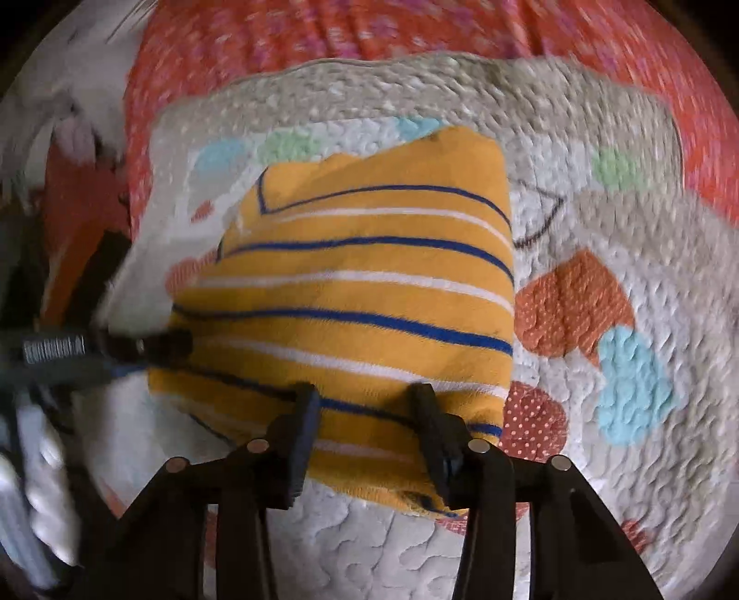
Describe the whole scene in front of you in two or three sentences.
A folded yellow fabric item with navy and white stripes lies on a pale quilted cover decorated with red, orange, blue and green shapes. A red patterned fabric shows along the top, and the two dark fingers of my gripper reach in from the bottom. Another dark mechanical part and some blurry objects are on the left.
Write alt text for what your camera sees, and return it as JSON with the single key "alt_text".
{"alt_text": "A robot gripper over a folded mustard-yellow cloth with blue and white stripes, lying on a quilted cover with colourful patches."}
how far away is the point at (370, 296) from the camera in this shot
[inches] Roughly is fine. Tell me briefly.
Roughly 5 in from the viewpoint.
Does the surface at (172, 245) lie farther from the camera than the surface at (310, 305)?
yes
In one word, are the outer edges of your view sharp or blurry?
Blurry
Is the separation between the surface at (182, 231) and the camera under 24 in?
yes
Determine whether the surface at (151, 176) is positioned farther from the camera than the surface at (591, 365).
yes
